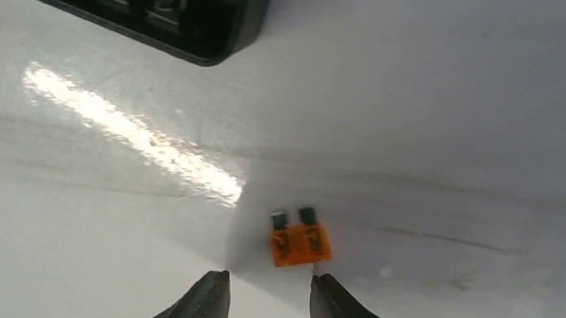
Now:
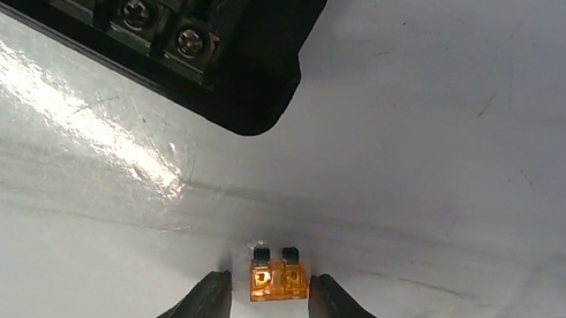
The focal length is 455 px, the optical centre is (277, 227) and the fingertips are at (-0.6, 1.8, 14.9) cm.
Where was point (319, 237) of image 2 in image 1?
[337, 194]
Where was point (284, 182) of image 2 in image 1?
[290, 137]
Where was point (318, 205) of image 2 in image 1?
[330, 159]
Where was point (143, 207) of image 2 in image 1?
[161, 176]
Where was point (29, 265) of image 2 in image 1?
[72, 241]
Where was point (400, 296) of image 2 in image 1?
[434, 256]
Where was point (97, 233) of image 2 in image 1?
[124, 205]
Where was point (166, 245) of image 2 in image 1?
[186, 212]
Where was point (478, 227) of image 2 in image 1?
[506, 169]
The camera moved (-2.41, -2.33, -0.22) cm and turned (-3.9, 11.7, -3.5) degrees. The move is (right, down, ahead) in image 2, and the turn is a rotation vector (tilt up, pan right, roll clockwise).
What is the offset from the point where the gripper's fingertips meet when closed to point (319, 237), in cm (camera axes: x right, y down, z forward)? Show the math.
In image 1: (337, 194)
Lens distortion: small
Corrected for the turn = (337, 194) rotated by (3.9, -11.7, 3.5) degrees = (247, 164)
Parallax in y = 164 − 237 = -73 px
Pixels from centre = 164 − 227 = -63 px
Depth = (focal length × move down − pixels from centre × move ahead) / parallax = (455 × (-2.33) − (-63) × (-0.22)) / (-73) = (-1060.15 − 13.86) / (-73) = -1074.01 / (-73) = 14.7 cm
Right of the camera = (x − centre x) × depth / focal length = (319 − 277) × 14.7 / 455 = 1.4 cm
Down from the camera = (y − centre y) × depth / focal length = (237 − 227) × 14.7 / 455 = 0.3 cm
From the fingertips = (right, down, depth) − fingertips = (1.4, 0.3, 14.7) − (-0.6, 1.8, 14.9) = (2.0, -1.5, -0.2) cm
Is that point where the fingertips would close? maybe
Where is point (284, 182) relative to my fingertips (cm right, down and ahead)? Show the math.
In image 1: (290, 137)
Lens distortion: small
Corrected for the turn = (290, 137) rotated by (3.9, -11.7, 3.5) degrees = (202, 101)
Parallax in x = 202 − 284 = -82 px
Pixels from centre = 202 − 277 = -75 px
Depth = (focal length × move right − pixels from centre × move ahead) / parallax = (455 × (-2.41) − (-75) × (-0.22)) / (-82) = (-1096.55 − 16.5) / (-82) = -1113.05 / (-82) = 13.6 cm
Right of the camera = (x − centre x) × depth / focal length = (284 − 277) × 13.6 / 455 = 0.2 cm
Down from the camera = (y − centre y) × depth / focal length = (182 − 227) × 13.6 / 455 = -1.3 cm
From the fingertips = (right, down, depth) − fingertips = (0.2, -1.3, 13.6) − (-0.6, 1.8, 14.9) = (0.8, -3.1, -1.3) cm
Is that point where the fingertips would close? no
